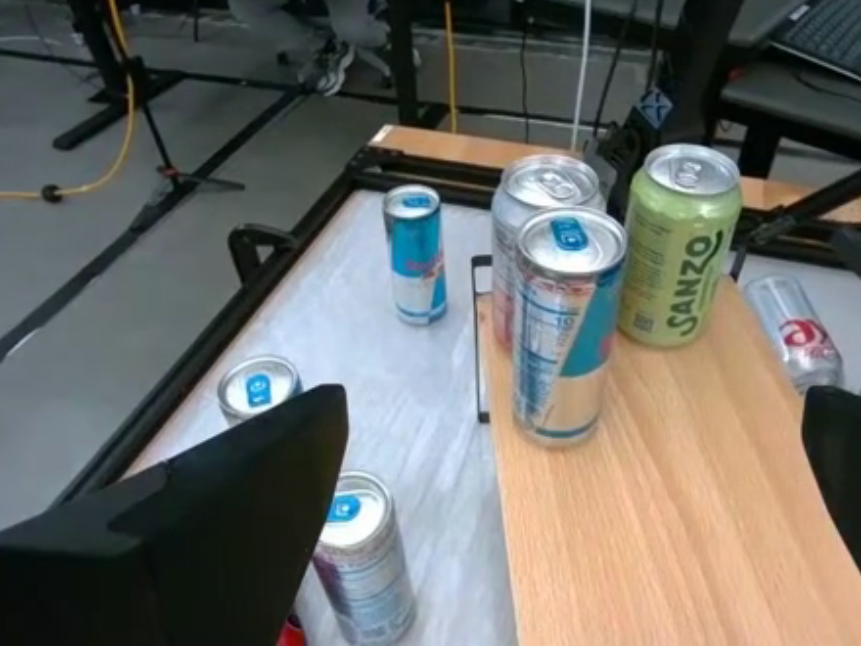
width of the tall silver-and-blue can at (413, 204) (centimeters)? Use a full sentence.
The real-world width of the tall silver-and-blue can at (413, 204) is close to 4.9 centimeters.
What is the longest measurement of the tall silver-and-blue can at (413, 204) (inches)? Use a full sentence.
Tip to tip, the tall silver-and-blue can at (413, 204) measures about 5.5 inches.
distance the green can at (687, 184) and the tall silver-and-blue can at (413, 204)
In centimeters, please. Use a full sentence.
A string stretched from the green can at (687, 184) to the tall silver-and-blue can at (413, 204) would measure 28.7 centimeters.
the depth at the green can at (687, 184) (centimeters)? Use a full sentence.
From the viewpoint of this photo, the green can at (687, 184) is 35.9 centimeters away.
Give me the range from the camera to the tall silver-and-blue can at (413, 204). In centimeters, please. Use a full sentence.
Seen from the camera, the tall silver-and-blue can at (413, 204) lies at a depth of 57.5 centimeters.
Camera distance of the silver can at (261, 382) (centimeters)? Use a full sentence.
The silver can at (261, 382) lies at roughly 41.8 centimeters from the camera.
